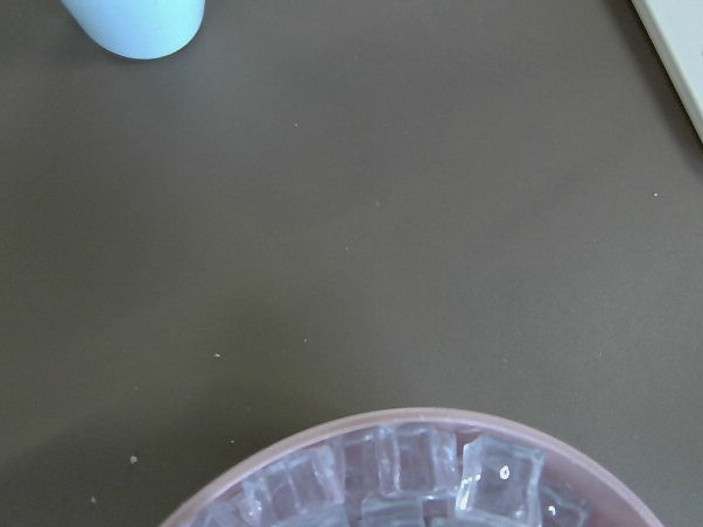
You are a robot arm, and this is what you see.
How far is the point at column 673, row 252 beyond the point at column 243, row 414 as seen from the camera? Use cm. 5.7 centimeters
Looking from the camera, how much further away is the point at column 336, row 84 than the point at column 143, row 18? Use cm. 5.3 centimeters
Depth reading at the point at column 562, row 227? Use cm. 28.6 centimeters
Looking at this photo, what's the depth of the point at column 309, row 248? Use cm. 25.8 centimeters
